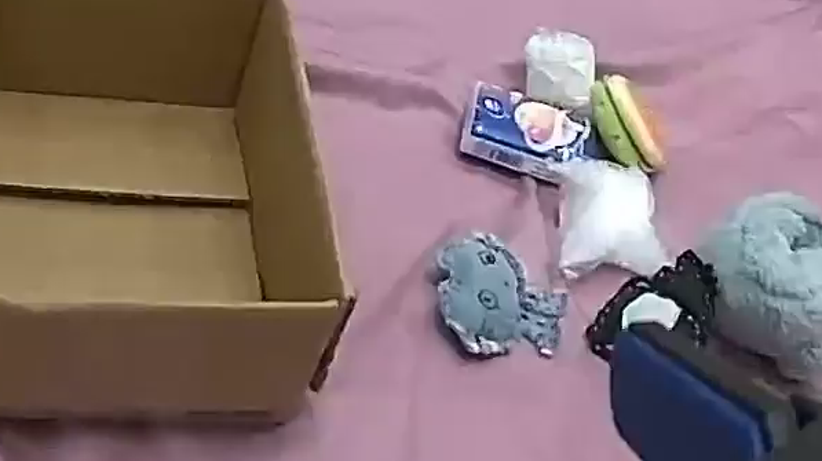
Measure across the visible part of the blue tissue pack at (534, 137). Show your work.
Actual span ≈ 7.2 cm
Endpoints: (467, 115), (586, 155)
Span in the image = √((586 - 467)² + (155 - 115)²) = 126 px
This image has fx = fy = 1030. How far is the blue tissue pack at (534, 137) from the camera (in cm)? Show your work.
Depth = focal length × actual span / span in the image = 1030 × 7.2 / 126 = 58.9 cm
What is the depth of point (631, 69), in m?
0.645
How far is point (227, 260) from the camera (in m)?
0.493
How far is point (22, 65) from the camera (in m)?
0.526
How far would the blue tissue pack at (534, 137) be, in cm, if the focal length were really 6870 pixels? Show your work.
Depth = focal length × actual span / span in the image = 6870 × 7.2 / 126 = 392.6 cm
